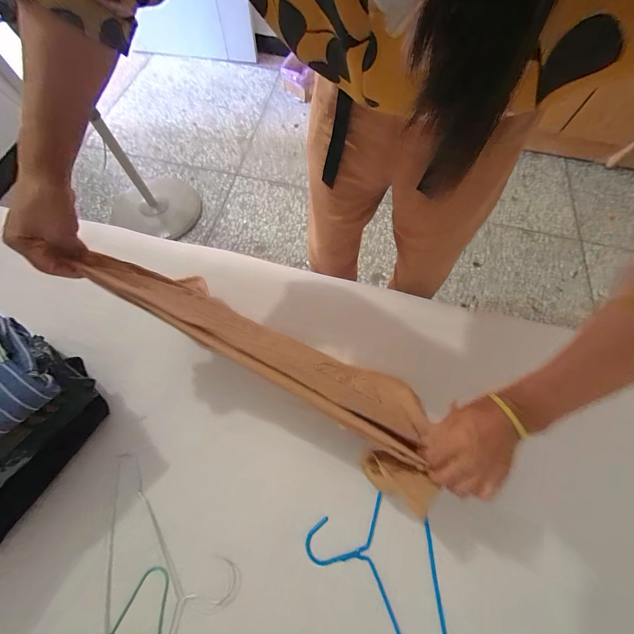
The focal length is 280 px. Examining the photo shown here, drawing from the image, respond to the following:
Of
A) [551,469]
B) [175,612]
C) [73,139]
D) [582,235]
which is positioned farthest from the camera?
[582,235]

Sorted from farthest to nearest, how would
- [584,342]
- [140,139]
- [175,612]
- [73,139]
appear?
1. [140,139]
2. [175,612]
3. [73,139]
4. [584,342]

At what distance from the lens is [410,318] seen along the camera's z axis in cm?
63.8

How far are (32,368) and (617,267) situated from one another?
5.887 feet

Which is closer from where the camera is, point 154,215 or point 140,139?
point 154,215

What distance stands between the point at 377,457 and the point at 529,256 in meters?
1.224

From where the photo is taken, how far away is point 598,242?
1.213 meters

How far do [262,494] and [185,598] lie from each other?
0.577 feet

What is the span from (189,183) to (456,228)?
4.166 ft

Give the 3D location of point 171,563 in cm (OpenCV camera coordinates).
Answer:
(-23.1, 39.2, 44.3)

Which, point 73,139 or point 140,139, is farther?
point 140,139

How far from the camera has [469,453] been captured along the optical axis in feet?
0.988

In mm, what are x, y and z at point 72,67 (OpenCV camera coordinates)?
(-261, -266, 296)

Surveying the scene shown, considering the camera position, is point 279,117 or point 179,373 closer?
point 179,373

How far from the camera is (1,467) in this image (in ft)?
1.257

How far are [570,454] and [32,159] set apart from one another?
82.4cm

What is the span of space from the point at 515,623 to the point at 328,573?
319 millimetres

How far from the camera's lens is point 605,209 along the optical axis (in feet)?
4.162

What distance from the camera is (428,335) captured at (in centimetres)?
61.4

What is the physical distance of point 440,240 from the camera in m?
0.577

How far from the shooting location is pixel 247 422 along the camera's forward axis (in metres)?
0.512

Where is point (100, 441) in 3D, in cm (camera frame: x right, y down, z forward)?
(-39.6, 22.7, 50.7)

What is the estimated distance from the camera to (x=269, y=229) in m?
1.248
